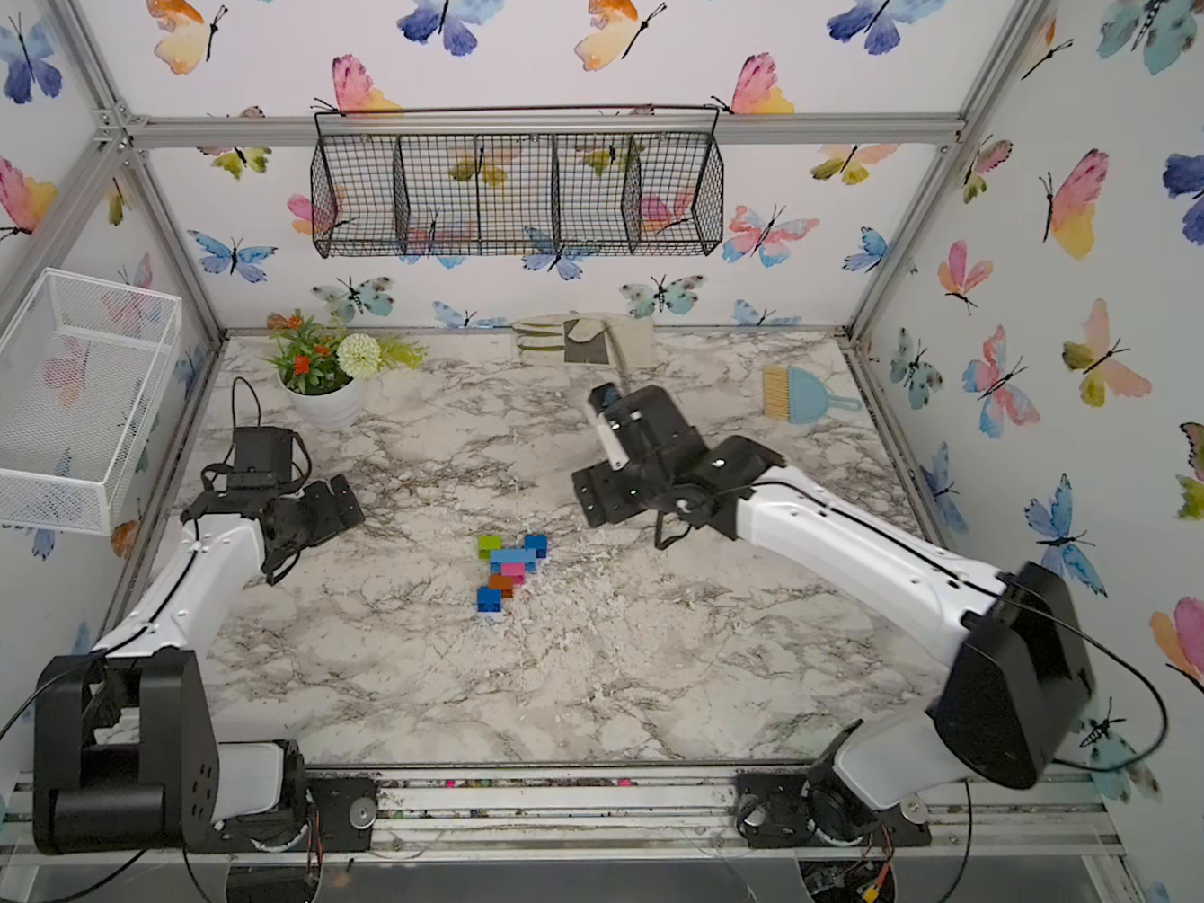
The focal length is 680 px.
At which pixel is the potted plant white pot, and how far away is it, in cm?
(323, 368), 99.3 cm
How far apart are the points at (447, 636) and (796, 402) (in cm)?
68.2
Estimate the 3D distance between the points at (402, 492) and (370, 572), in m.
0.134
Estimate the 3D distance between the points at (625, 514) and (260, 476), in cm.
39.3
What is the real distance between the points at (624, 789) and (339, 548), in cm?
47.8
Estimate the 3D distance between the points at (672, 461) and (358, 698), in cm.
50.4
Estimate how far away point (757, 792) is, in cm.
76.0
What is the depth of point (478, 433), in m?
1.098
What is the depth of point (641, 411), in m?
0.631
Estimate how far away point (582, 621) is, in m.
0.899
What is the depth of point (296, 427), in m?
1.098
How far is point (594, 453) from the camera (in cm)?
107.0
